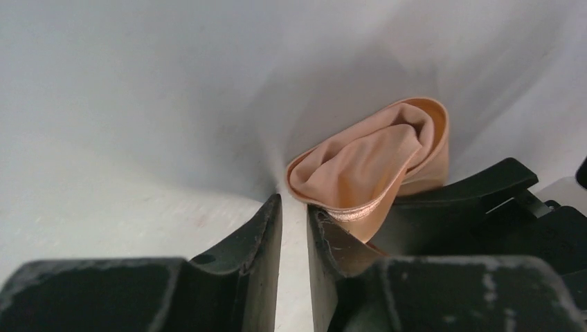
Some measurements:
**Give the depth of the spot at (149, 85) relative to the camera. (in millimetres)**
95 millimeters.

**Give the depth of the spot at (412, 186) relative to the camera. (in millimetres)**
167 millimeters.

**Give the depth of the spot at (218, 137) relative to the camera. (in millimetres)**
117 millimeters.

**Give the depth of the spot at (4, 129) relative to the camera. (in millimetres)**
85 millimeters.

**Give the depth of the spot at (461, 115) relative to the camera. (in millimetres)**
178 millimeters.

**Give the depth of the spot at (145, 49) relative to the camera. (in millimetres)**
88 millimeters.

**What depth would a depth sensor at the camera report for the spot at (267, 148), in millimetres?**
131 millimeters.

